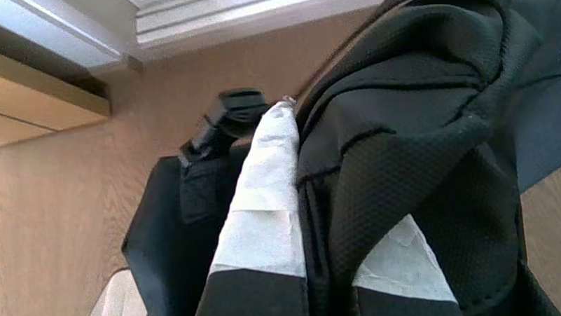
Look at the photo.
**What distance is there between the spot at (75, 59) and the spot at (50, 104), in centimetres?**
11.5cm.

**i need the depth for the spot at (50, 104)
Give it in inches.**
35.1in.

